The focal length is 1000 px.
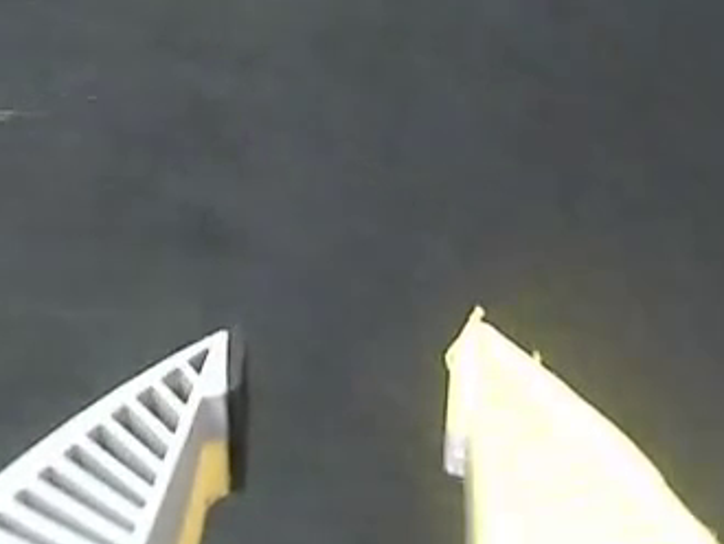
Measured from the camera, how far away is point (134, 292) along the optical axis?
0.703ft

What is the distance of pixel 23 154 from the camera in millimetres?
222

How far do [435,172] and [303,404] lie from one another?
0.064 m

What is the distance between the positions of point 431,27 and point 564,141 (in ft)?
0.146

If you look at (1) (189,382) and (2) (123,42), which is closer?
(1) (189,382)

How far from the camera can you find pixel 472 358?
0.421ft

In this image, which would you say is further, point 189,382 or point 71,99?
point 71,99

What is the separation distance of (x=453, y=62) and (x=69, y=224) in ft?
0.336

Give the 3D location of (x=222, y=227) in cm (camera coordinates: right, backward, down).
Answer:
(-3.1, -22.3, -1.0)

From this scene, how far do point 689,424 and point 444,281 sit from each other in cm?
5.9

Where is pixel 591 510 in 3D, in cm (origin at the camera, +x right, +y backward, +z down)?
(2.1, -9.7, 2.2)

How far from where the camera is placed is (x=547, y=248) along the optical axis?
9.20 inches

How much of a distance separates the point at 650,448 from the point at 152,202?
0.120m

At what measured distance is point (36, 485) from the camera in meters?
0.098

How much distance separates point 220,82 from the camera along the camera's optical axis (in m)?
0.237

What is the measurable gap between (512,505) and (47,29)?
184 mm

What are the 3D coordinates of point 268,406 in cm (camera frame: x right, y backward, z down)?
(-1.9, -21.0, 2.8)

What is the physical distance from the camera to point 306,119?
0.776 ft

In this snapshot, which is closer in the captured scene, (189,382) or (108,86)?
(189,382)

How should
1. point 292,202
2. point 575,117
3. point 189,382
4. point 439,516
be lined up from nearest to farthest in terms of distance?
point 189,382 < point 439,516 < point 292,202 < point 575,117

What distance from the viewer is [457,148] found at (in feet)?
0.787

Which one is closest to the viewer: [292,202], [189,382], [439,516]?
[189,382]

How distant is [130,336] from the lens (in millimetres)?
211
